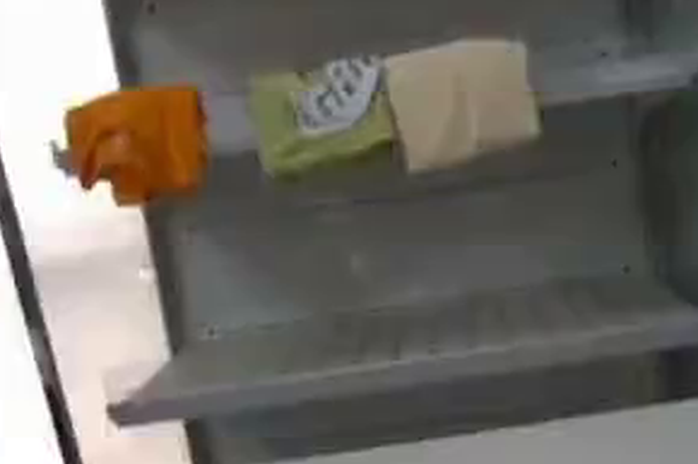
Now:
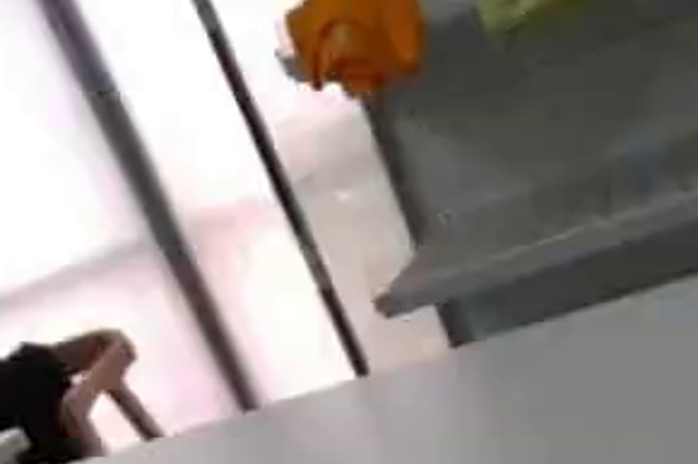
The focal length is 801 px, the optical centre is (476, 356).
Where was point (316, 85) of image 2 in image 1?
[85, 184]
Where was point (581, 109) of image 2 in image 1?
[356, 256]
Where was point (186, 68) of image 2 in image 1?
out of view
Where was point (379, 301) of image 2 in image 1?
[114, 409]
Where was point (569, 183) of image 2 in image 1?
[333, 323]
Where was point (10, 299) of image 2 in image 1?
out of view
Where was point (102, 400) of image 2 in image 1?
out of view
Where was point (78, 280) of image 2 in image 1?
out of view
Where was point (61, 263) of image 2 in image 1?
out of view
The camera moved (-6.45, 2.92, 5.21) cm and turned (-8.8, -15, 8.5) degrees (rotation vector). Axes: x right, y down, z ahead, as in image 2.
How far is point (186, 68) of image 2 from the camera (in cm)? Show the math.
Match in image 1: out of view, so can't triangulate
Depth ≈ 177.0 cm
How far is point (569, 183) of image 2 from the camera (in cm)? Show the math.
Match in image 1: (333, 323)
Lens distortion: small
With the camera's turn undone = (333, 323) rotated by (8.8, 15, -8.5) degrees = (531, 205)
Parallax in x = 531 - 569 = -38 px
Pixels from centre = 531 - 476 = 55 px
Depth = (focal length × move right - pixels from centre × move ahead) / parallax = (801 × (-6.45) - 55 × 5.21) / (-38) = (-5166.45 - 286.55) / (-38) = -5453 / (-38) = 143.5 cm
